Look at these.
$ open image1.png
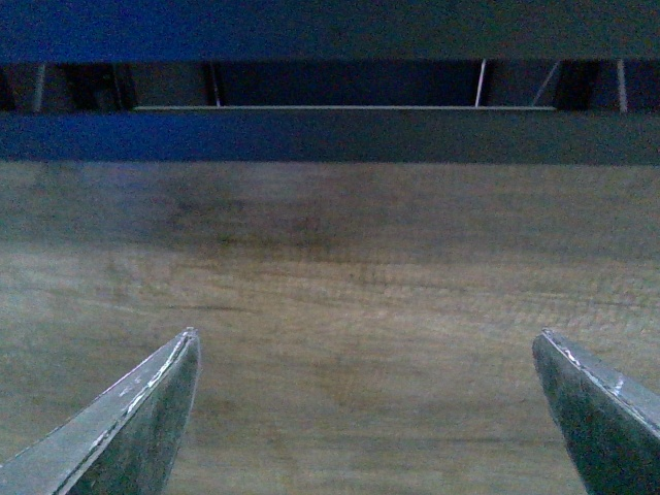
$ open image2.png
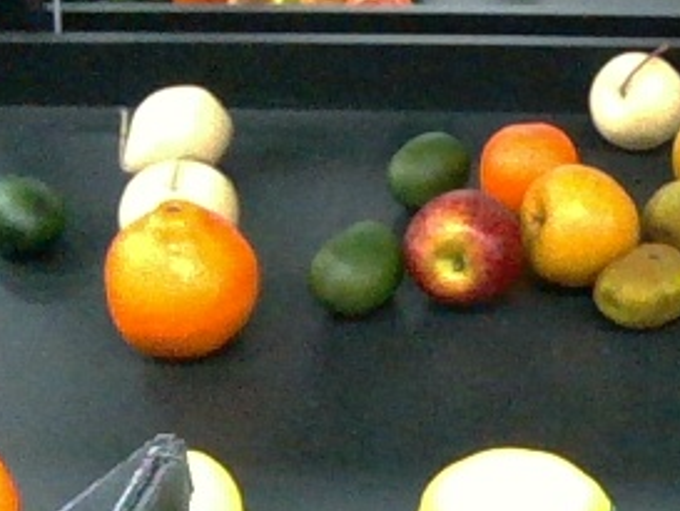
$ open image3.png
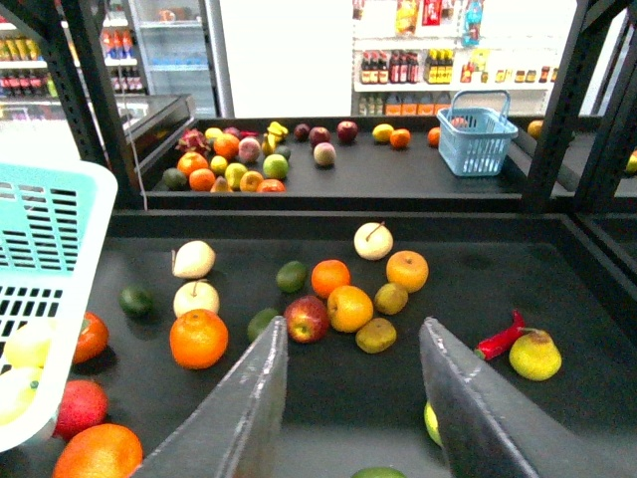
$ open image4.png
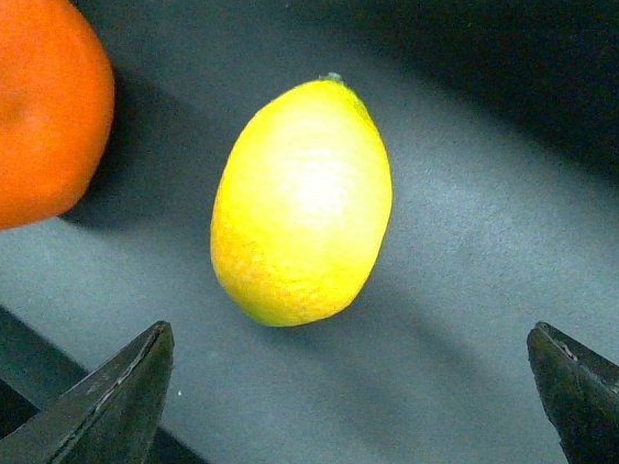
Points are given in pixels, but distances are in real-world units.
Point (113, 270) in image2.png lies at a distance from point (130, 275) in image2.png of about 0.020 m.
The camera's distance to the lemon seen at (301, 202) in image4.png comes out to 0.125 m.
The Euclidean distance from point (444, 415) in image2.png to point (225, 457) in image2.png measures 0.138 m.
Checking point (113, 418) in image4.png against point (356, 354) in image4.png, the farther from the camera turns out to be point (356, 354) in image4.png.
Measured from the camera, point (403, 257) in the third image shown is 0.812 m away.
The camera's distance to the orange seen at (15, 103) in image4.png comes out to 0.127 m.
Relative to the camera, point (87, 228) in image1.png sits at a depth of 0.235 m.
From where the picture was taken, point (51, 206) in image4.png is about 0.151 m away.
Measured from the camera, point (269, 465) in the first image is 0.332 m away.
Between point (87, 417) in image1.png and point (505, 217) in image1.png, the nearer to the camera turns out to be point (87, 417) in image1.png.
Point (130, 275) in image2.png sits 0.680 m from the camera.
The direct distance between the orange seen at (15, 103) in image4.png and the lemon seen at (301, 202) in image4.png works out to 0.088 m.
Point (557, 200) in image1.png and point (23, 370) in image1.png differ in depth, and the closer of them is point (557, 200) in image1.png.
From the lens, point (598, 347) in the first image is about 0.255 m away.
